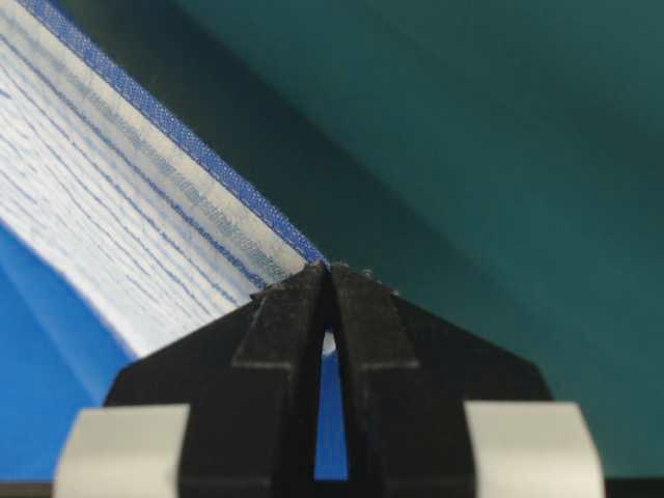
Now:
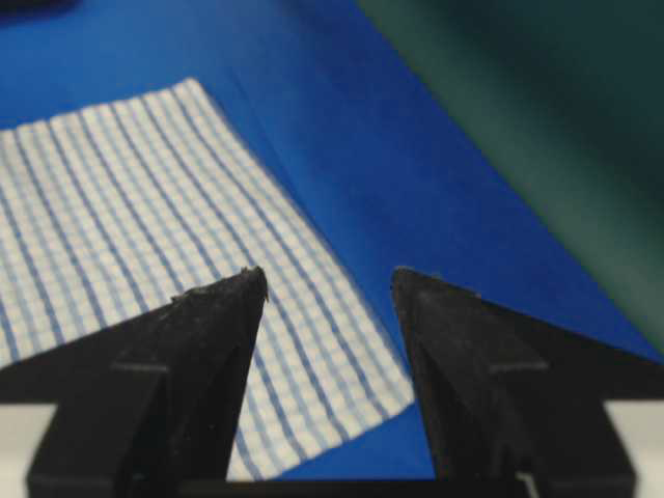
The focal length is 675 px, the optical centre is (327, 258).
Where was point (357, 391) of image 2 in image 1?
out of view
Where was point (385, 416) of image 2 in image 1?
out of view
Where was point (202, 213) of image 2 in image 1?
out of view
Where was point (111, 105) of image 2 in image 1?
out of view
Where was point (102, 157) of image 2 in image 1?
out of view
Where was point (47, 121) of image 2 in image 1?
out of view
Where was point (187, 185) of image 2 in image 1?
out of view
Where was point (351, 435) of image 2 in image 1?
out of view
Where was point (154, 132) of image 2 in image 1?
out of view
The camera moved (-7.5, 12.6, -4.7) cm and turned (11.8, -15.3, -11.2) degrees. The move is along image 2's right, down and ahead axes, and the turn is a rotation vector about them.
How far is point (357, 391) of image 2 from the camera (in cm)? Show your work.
In image 1: out of view, so can't triangulate
Depth ≈ 41.2 cm
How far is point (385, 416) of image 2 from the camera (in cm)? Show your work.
In image 1: out of view, so can't triangulate
Depth ≈ 40.2 cm
